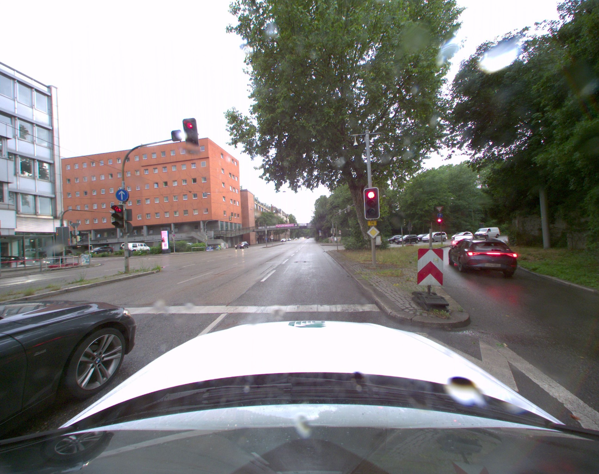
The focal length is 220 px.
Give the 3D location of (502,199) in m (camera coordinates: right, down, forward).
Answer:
(17.47, -3.15, 19.72)

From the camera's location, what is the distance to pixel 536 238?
17720 mm

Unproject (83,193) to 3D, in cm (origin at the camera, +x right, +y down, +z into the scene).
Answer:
(-6181, -1166, 6282)

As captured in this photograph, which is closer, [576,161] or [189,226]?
[576,161]

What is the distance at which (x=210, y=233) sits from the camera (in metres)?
56.1

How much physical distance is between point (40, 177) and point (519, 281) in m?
39.3

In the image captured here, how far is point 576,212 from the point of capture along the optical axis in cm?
1366

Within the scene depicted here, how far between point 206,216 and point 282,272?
2065 inches

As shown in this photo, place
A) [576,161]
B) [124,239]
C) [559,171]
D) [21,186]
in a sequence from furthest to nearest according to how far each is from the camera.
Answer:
1. [124,239]
2. [21,186]
3. [559,171]
4. [576,161]

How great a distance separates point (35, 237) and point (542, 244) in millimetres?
44780

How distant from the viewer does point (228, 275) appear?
9.87 m

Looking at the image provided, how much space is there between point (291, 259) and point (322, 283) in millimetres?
8860

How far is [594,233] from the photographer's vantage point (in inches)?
383

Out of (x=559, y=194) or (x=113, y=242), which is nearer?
(x=559, y=194)

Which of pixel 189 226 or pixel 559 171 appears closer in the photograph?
pixel 559 171

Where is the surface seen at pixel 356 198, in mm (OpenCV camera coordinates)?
(5302, -3712, 22675)

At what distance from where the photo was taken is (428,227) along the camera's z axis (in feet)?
203

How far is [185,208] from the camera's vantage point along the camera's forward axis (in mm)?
57467

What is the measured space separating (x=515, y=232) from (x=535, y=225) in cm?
148

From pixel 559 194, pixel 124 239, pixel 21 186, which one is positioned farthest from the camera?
pixel 124 239

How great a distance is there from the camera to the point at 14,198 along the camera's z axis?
20.9 metres

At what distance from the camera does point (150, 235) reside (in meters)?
62.7

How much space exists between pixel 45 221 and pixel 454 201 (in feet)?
254
